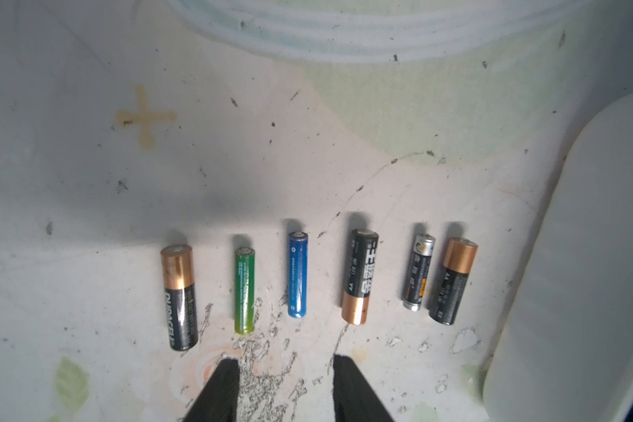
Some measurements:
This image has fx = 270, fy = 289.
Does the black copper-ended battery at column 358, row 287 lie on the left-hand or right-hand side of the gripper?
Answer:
Right
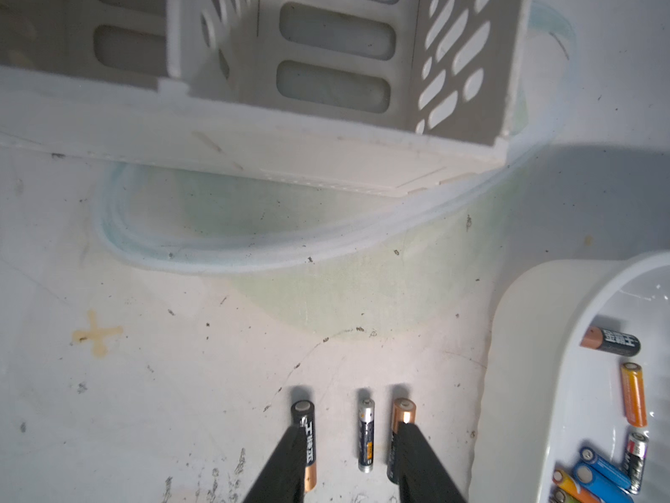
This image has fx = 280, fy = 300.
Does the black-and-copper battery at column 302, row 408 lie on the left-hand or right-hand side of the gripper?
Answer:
Left
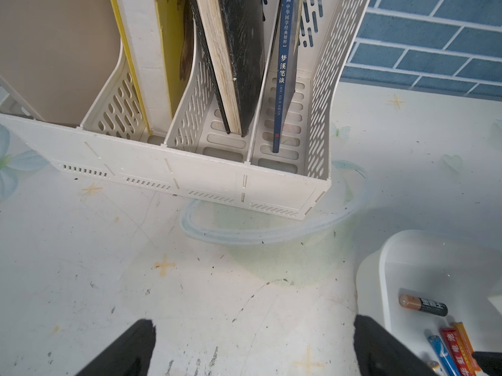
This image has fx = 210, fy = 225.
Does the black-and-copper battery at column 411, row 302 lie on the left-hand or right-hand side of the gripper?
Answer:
Right
